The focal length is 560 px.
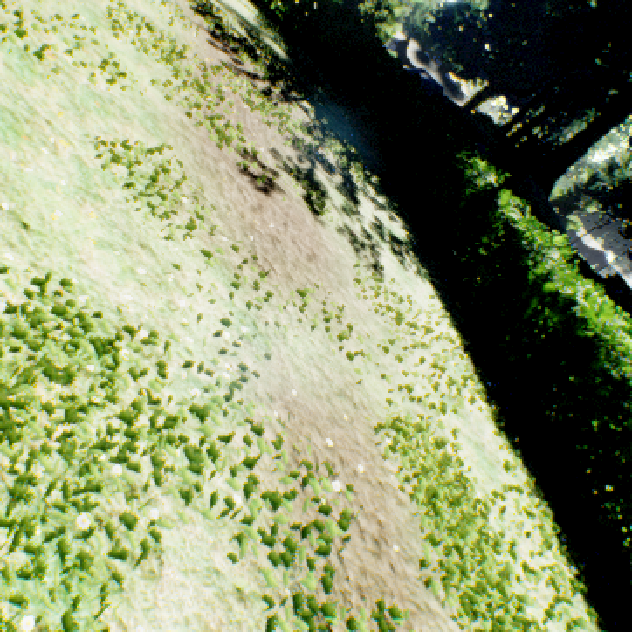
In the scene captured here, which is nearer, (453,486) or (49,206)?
(49,206)

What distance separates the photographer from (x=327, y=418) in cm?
552

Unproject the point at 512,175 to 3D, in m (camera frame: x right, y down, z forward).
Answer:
(9.88, -7.22, 27.83)

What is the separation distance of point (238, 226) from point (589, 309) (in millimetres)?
7060

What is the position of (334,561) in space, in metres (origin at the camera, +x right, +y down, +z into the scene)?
(0.12, 1.73, 4.36)

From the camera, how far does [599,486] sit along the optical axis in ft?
29.1

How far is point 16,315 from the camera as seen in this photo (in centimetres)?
357

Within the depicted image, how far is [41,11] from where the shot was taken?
6.44 meters

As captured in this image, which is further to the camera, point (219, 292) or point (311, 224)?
point (311, 224)

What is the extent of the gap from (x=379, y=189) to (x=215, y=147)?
7.35 metres

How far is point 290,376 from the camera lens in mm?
5566

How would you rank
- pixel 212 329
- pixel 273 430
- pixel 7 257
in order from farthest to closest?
pixel 212 329 > pixel 273 430 > pixel 7 257

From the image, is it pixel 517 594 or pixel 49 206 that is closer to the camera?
pixel 49 206

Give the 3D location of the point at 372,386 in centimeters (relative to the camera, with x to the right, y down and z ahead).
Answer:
(64, 76, 666)

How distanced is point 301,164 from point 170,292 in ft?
20.4

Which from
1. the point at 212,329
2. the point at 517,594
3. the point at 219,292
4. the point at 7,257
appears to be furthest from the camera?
the point at 517,594

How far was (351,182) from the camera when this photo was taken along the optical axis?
12469mm

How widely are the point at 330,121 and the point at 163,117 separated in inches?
361

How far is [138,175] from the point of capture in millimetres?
5896

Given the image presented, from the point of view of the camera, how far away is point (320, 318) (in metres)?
6.88

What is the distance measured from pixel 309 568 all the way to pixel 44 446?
193cm

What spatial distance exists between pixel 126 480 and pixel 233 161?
559cm

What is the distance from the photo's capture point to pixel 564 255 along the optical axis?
13024mm
